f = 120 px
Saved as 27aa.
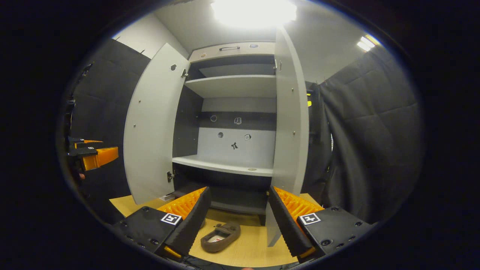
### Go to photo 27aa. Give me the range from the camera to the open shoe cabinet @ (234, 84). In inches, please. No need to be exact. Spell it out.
twenty-three inches

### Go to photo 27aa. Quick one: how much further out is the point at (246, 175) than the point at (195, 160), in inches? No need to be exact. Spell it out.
five inches

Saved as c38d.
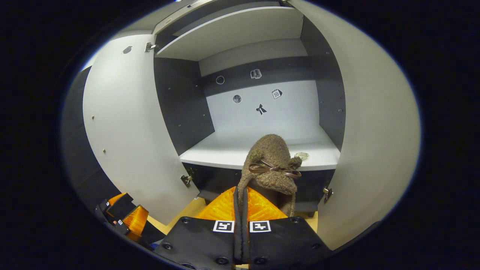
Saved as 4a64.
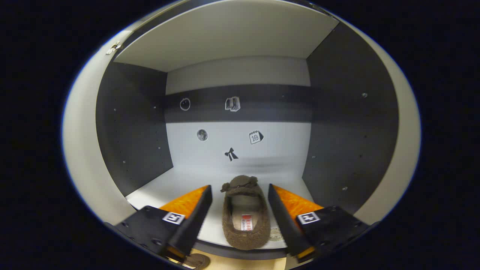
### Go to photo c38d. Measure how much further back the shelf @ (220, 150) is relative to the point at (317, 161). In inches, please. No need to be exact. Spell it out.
six inches

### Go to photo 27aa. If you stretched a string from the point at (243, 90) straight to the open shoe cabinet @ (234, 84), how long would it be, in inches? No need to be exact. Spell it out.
four inches

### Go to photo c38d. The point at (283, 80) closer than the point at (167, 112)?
no

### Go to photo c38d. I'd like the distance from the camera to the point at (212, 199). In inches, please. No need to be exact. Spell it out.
fifteen inches

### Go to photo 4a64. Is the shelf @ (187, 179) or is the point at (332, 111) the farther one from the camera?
the shelf @ (187, 179)

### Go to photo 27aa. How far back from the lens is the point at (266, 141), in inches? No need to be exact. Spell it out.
twenty-nine inches

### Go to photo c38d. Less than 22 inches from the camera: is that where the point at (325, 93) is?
yes

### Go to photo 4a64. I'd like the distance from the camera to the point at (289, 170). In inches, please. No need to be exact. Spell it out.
fifteen inches

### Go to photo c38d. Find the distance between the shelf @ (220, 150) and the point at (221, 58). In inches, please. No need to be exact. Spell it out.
nineteen inches

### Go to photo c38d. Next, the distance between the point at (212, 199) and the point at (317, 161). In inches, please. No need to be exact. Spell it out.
fifteen inches

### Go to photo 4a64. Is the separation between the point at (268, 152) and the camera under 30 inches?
yes

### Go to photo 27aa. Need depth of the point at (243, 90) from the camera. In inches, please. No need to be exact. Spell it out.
twenty-six inches

